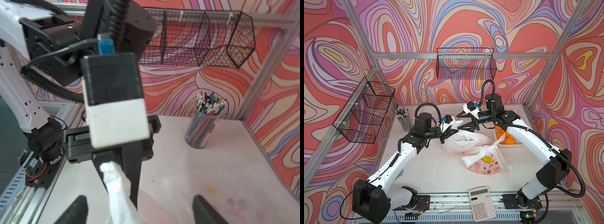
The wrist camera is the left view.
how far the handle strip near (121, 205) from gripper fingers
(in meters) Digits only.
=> 0.019
